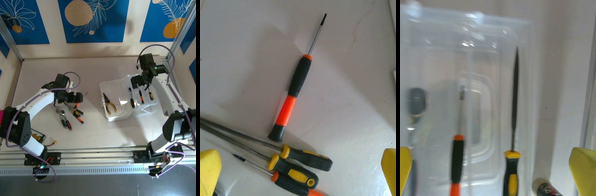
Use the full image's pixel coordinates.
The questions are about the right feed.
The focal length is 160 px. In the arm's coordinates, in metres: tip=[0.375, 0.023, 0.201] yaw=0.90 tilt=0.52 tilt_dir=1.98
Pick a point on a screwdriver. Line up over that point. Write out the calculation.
Screwdriver: pixel (457, 155)
Spot straight below the gripper: (461, 116)
Offset right in the picture ≈ -0.015 m
Offset up in the picture ≈ -0.023 m
Picture right, in the arm's axes = (cos(yaw), sin(yaw)) = (cos(0.90), sin(0.90)) = (0.622, 0.783)
Picture up, in the arm's axes = (-sin(yaw), cos(yaw)) = (-0.783, 0.622)
Move = offset right · picture right + offset up · picture up = -0.015 · (0.622, 0.783) + (-0.023) · (-0.783, 0.622) = (0.009, -0.026) m
Target = tip + move = (0.375, 0.023) + (0.009, -0.026) = (0.384, -0.003) m
Length of the move = √(0.009² + (-0.026)²) = 0.028 m
Already lined up (within 0.02 m)? 0.028 ≥ 0.02, so no
